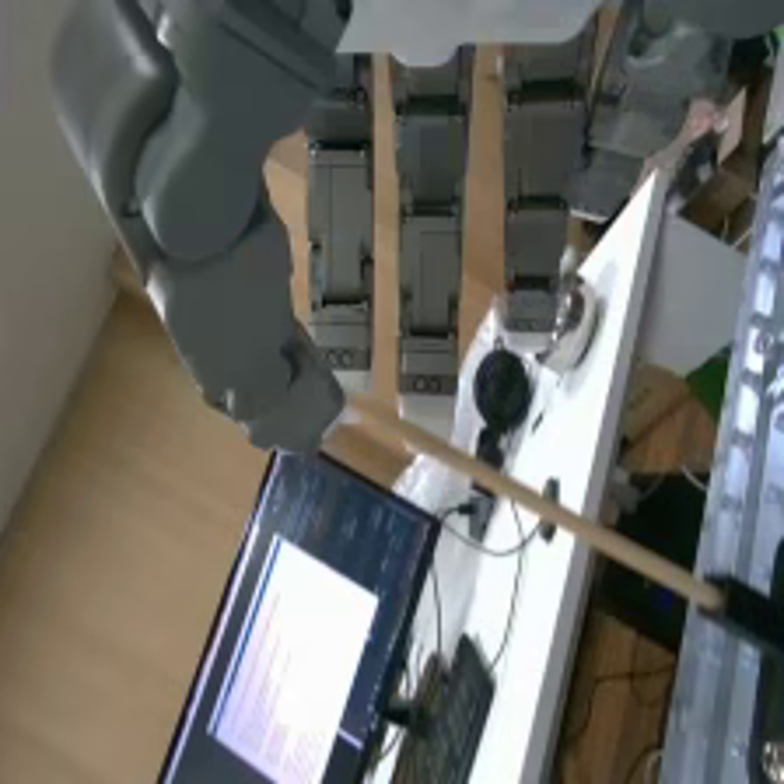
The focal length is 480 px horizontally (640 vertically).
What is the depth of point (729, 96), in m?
1.800
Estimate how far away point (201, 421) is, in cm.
249.5
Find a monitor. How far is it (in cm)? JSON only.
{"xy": [302, 656], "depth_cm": 82.4}
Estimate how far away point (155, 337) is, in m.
2.541
